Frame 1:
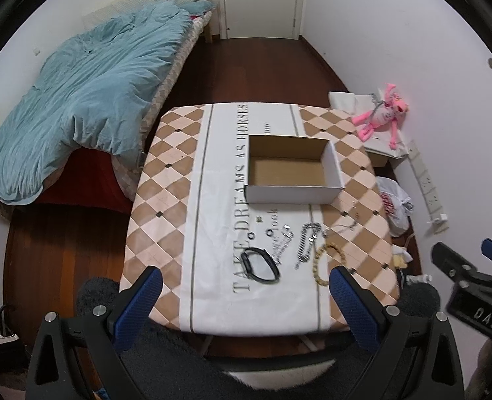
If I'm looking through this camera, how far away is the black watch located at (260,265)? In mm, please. 349 mm
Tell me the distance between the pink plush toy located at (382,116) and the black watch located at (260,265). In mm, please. 939 mm
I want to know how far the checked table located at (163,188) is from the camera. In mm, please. 420 mm
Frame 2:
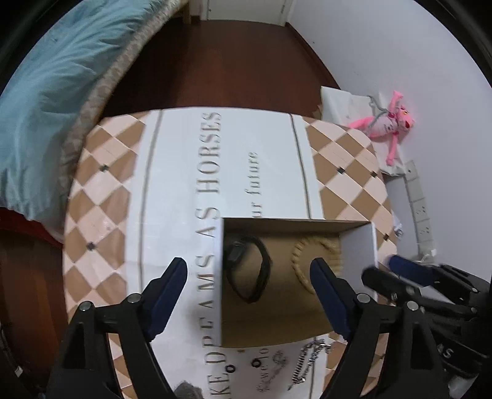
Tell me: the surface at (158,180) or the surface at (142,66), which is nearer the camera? the surface at (158,180)
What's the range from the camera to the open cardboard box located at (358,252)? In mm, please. 206 mm
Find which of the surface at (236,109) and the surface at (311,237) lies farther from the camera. the surface at (236,109)
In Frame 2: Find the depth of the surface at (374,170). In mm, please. 304 mm
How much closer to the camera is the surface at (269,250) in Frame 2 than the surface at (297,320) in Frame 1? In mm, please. 70 mm
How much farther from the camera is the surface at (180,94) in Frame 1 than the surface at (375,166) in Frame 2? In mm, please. 986 mm
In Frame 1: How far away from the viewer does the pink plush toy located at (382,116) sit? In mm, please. 773 mm
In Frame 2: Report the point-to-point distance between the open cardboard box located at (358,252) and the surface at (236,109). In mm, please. 288 mm
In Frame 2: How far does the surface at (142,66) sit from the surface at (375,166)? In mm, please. 1448 mm
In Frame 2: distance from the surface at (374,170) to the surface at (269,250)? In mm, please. 265 mm
